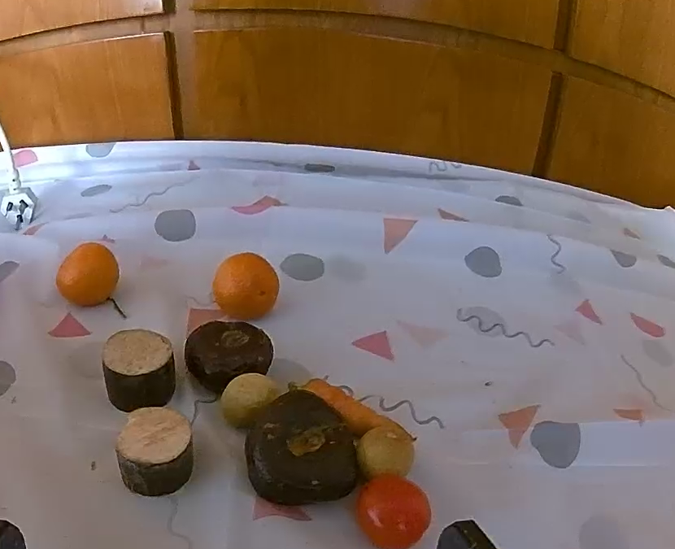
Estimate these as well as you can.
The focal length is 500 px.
> Quick one: depth of the surface at (496, 348)?
29.7 centimeters
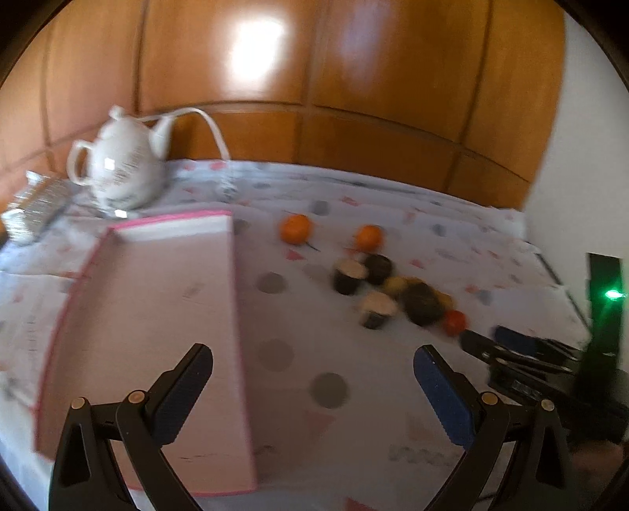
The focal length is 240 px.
> Quick one: depth of the surface at (471, 204)?
54.3 centimeters
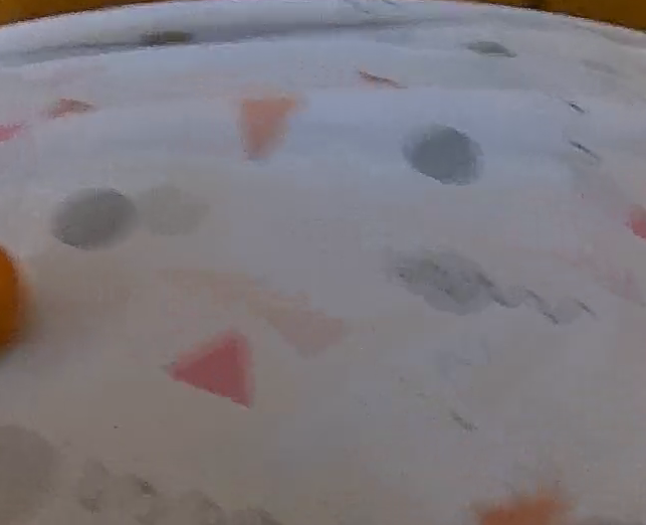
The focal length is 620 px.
> Quick one: depth of the surface at (136, 241)?
20.6 centimeters
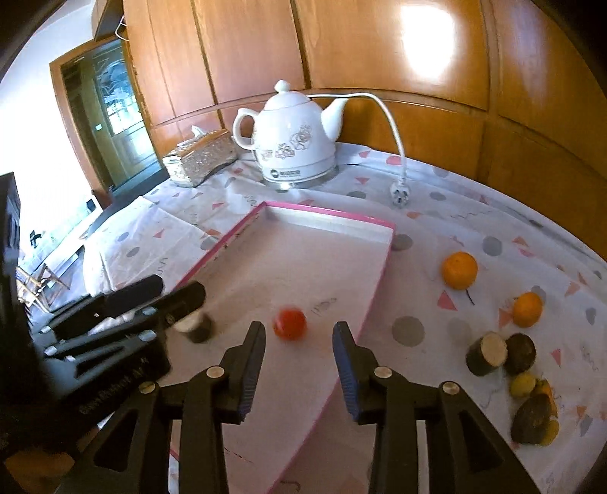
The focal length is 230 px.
> Quick one: depth of the surface at (343, 170)?
42.2 centimeters
